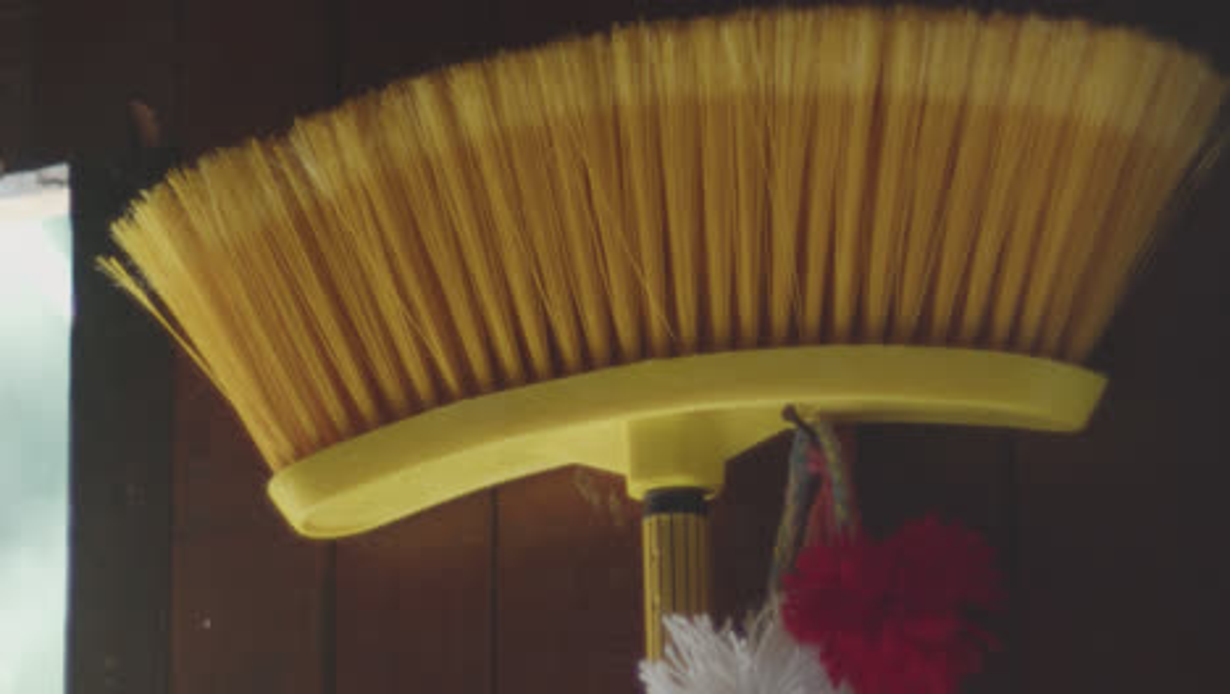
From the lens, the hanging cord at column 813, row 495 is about 90.4 centimetres away.
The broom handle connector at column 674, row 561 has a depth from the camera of 89.3 centimetres.
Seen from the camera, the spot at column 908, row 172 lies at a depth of 88.7 centimetres.
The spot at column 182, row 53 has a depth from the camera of 112.3 centimetres.
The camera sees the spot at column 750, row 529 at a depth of 96.3 centimetres.
